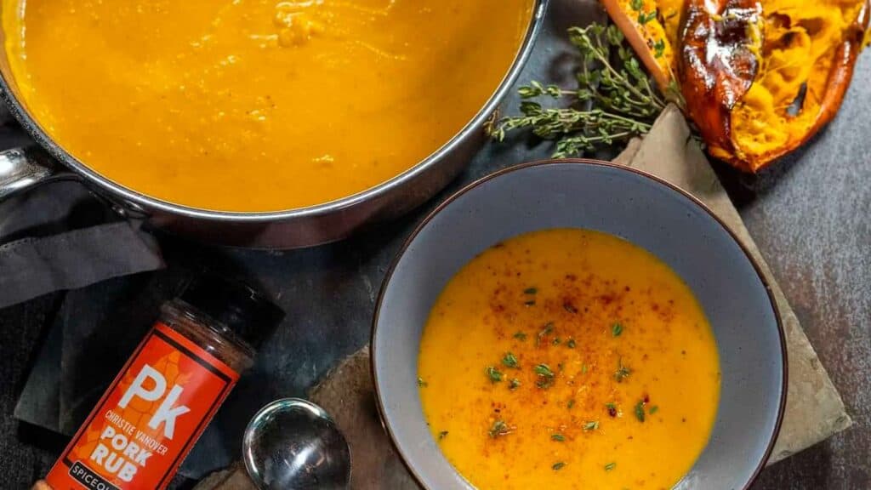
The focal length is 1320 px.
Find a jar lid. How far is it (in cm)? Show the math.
Location: (233, 306)
Edge pixels: (187, 283), (276, 326)
Span in pixels = √((276 − 187)² + (326 − 283)²) = 99 px
True span ≈ 4.3 cm
Distance = focal length × true span ÷ span in pixels = 1320 × 4.3 ÷ 99 = 57.3 cm
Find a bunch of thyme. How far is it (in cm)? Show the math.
Location: (593, 100)
Edge pixels: (501, 140), (642, 71)
Span in pixels = √((642 − 501)² + (140 − 71)²) = 157 px
True span ≈ 7.2 cm
Distance = focal length × true span ÷ span in pixels = 1320 × 7.2 ÷ 157 = 60.5 cm
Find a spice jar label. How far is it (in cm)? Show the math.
Location: (146, 417)
Edge pixels: (76, 488), (207, 352)
Span in pixels = √((207 − 76)² + (488 − 352)²) = 189 px
True span ≈ 8.1 cm
Distance = focal length × true span ÷ span in pixels = 1320 × 8.1 ÷ 189 = 56.6 cm
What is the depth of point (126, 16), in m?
0.588
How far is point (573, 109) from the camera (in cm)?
61.0
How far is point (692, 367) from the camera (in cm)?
56.7
